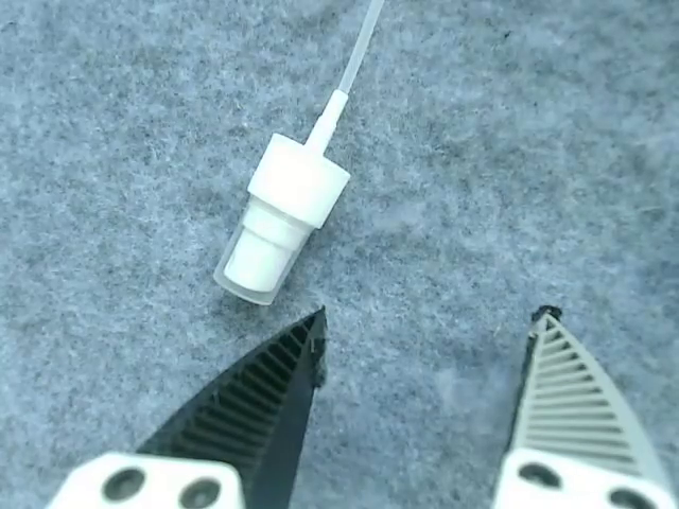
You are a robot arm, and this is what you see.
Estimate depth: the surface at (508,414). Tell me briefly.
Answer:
It's about 0.125 m away.
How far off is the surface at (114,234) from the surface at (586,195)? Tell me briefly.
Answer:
Around 0.134 m, point to point.
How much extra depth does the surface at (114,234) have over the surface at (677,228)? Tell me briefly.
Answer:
0.024 m.
